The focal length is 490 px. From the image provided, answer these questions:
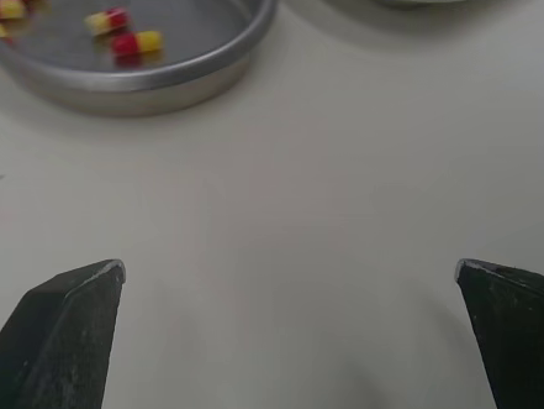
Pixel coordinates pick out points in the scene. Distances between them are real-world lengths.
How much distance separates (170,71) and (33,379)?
0.354ft

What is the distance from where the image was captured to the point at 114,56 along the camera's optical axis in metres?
0.172

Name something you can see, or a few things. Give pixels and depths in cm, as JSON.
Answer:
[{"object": "red-yellows", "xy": [135, 43], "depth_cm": 17.3}]

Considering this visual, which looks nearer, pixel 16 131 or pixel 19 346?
pixel 19 346

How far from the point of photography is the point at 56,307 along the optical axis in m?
0.069

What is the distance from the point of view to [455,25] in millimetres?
201

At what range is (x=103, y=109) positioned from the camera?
0.506 ft

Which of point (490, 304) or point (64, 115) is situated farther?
point (64, 115)

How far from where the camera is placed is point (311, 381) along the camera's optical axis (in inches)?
4.72

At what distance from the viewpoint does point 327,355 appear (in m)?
0.124

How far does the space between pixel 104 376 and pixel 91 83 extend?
0.089m

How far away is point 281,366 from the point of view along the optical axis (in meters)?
0.121

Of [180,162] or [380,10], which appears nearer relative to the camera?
[180,162]

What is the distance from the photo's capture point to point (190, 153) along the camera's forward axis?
15.5 cm

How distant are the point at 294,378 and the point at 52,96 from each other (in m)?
0.117

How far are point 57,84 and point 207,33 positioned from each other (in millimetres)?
62

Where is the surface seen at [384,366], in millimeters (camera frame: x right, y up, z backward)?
(28, -41, -122)

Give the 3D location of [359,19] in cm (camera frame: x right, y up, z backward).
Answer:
(3.4, 7.3, -19.7)
